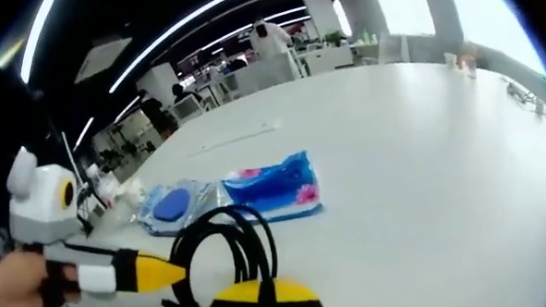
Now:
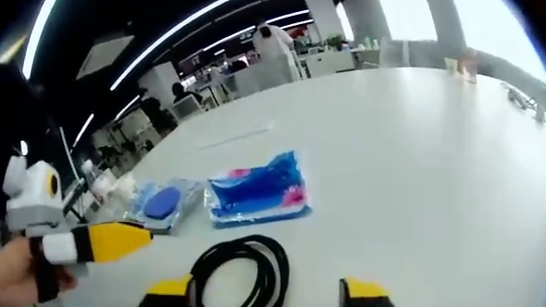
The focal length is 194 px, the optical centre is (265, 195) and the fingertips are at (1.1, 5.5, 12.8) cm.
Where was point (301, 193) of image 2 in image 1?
[314, 191]
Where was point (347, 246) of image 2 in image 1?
[360, 242]
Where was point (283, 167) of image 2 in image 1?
[296, 167]
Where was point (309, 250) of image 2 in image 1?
[325, 246]
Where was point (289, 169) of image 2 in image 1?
[302, 168]
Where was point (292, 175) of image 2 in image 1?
[304, 174]
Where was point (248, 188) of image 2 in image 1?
[261, 187]
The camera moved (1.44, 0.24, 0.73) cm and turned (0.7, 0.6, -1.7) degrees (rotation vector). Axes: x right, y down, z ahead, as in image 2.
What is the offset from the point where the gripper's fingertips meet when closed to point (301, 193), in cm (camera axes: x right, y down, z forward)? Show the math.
Same point in image 1: (314, 191)
Lens distortion: too large to triangulate
Estimated depth: about 22.7 cm
Right of the camera = (x - centre x) * depth / focal length = (301 - 265) * 22.7 / 194 = 4.2 cm
Down from the camera = (y - centre y) * depth / focal length = (193 - 195) * 22.7 / 194 = -0.2 cm
Offset = (right, down, depth) - fingertips = (4.2, -0.2, 22.7) - (1.1, 5.5, 12.8) = (3.1, -5.7, 9.9) cm
Between the fingers? no
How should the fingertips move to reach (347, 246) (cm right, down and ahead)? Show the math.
Same point in image 1: (360, 242)
Lens distortion: too large to triangulate
Estimated depth: about 16.2 cm
Right of the camera: about 7.5 cm
Down from the camera: about 4.7 cm
Offset = (right, down, depth) - fingertips = (7.5, 4.7, 16.2) - (1.1, 5.5, 12.8) = (6.4, -0.8, 3.4) cm
Between the fingers? no
